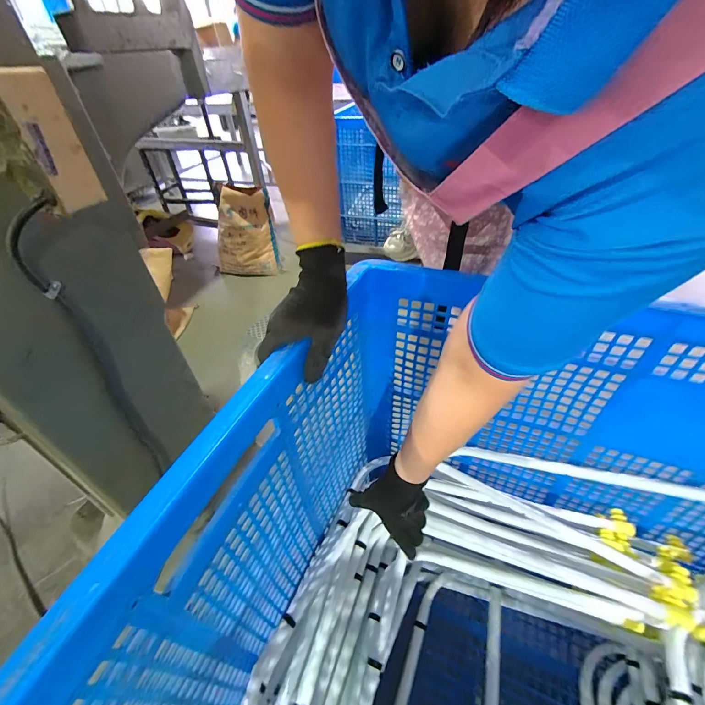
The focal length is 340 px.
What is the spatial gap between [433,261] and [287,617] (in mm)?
649

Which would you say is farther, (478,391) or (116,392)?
(116,392)

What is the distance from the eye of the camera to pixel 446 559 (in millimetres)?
563

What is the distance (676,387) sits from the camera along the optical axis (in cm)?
40.9

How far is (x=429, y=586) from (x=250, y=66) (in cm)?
76.1

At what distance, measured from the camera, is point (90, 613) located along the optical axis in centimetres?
18.6

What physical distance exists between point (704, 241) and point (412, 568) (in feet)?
1.98

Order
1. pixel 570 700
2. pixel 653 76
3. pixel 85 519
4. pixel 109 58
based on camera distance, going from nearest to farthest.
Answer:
pixel 653 76 < pixel 109 58 < pixel 570 700 < pixel 85 519

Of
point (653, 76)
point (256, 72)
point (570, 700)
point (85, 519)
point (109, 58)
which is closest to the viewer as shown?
point (653, 76)

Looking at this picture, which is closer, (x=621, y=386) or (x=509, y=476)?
(x=621, y=386)

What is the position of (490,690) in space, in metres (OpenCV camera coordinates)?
(0.192, 0.469, 0.471)

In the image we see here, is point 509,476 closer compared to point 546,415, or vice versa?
point 546,415

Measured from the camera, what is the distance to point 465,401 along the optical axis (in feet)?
1.10

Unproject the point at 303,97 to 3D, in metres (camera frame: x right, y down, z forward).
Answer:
(-0.044, -0.230, 0.306)

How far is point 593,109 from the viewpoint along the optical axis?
141 mm

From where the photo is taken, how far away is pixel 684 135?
12.9cm

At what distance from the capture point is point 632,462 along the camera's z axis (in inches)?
20.03

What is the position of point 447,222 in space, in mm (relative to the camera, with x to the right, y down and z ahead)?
(172, -235, 612)

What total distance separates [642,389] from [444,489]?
335 mm

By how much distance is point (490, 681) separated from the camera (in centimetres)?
48.0

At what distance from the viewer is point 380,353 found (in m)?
0.55

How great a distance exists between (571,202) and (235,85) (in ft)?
6.06

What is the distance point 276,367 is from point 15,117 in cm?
29.4
